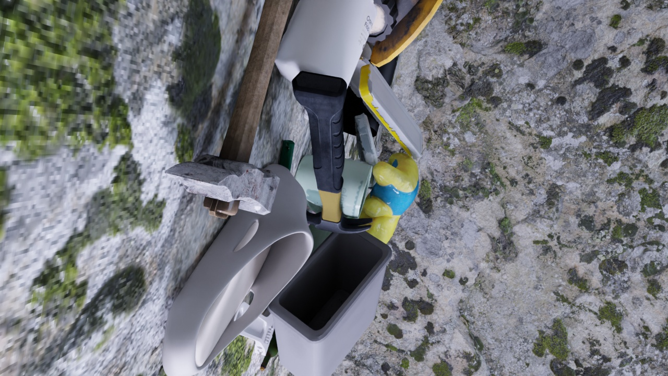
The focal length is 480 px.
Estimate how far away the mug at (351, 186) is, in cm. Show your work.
Edges: (294, 175), (371, 175)
Real size ≈ 11.7 cm
Size in pixels = 371 − 294 = 77 px
Depth = focal length × real size / size in pixels = 480 × 11.7 / 77 = 72.9 cm
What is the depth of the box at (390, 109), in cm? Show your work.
Edges: (356, 66), (420, 158)
Real size ≈ 18.4 cm
Size in pixels = √((420 − 356)² + (158 − 66)²) = 112 px
Depth = focal length × real size / size in pixels = 480 × 18.4 / 112 = 78.9 cm
